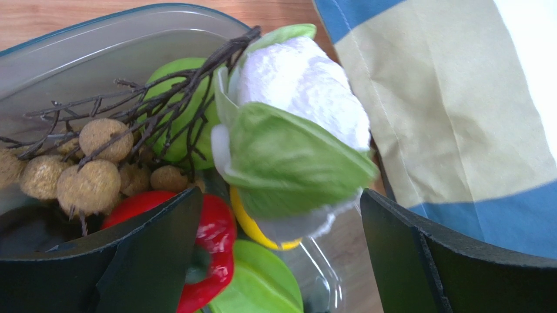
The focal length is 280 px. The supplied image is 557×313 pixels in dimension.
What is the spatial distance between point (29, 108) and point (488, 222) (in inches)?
15.47

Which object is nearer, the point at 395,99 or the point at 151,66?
the point at 151,66

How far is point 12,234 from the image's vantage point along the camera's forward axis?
0.15 m

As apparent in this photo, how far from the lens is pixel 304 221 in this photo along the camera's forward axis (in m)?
0.12

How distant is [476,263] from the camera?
61 millimetres

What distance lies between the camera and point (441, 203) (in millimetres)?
286

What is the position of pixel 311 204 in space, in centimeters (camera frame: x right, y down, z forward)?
(1.2, 1.9, 11.7)

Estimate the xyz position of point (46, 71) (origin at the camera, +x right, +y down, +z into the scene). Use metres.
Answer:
(-0.164, -0.061, 0.195)

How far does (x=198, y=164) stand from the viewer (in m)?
0.19

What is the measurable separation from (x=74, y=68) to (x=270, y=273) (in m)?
0.21

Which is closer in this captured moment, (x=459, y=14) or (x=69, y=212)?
(x=69, y=212)

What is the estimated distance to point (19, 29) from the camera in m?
0.20

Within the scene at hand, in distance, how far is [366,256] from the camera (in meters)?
0.34

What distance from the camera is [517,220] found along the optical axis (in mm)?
265

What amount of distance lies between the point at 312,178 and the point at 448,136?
0.21 meters

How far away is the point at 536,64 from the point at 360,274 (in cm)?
27.3
